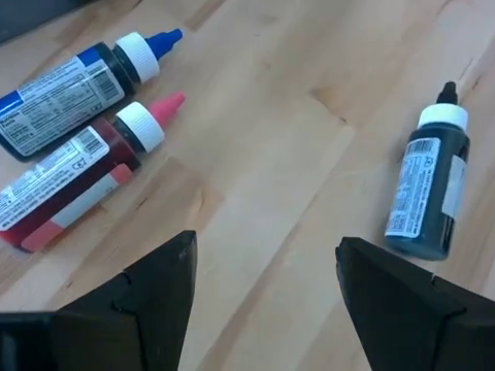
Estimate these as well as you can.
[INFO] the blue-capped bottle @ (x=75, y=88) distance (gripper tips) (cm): 13.9
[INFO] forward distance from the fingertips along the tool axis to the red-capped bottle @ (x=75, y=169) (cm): 6.3
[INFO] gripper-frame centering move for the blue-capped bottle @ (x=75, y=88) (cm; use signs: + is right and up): (-9.8, 4.5)
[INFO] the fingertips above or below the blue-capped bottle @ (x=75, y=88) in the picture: below
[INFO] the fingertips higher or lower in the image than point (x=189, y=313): higher
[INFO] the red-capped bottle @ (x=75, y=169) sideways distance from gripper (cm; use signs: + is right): -9.2
